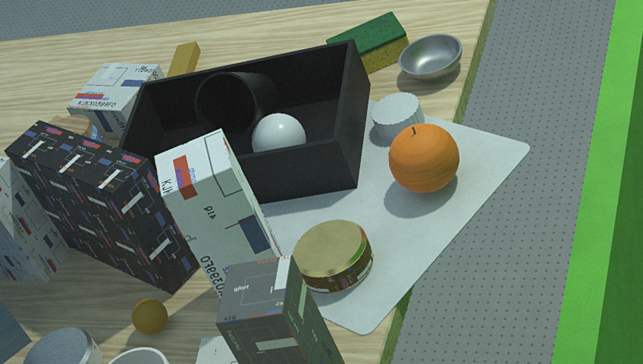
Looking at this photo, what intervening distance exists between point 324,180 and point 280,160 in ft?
0.189

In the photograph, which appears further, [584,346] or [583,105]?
[583,105]

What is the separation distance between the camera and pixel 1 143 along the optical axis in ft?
5.504

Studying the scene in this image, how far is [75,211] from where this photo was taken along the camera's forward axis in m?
1.320

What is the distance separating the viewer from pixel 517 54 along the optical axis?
2.899 meters

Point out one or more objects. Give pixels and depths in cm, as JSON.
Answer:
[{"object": "can", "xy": [333, 255], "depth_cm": 121.2}, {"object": "ball", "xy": [149, 316], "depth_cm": 124.1}]

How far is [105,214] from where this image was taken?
4.128 feet

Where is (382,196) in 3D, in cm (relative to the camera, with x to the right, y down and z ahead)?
(7.1, 1.7, 131.1)

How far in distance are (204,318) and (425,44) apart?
47.7cm

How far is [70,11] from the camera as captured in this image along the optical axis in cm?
389.8

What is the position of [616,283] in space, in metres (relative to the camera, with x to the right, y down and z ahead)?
(0.154, 0.053, 0.591)

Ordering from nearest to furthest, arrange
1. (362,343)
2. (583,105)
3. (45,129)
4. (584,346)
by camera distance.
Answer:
(584,346) → (362,343) → (45,129) → (583,105)

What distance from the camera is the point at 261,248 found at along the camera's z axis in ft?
3.904

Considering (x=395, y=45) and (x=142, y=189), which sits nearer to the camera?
(x=142, y=189)

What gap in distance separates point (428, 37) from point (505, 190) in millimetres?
1125

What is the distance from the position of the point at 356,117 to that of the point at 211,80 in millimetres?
183

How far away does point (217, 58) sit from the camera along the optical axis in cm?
165.7

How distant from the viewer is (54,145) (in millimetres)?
1307
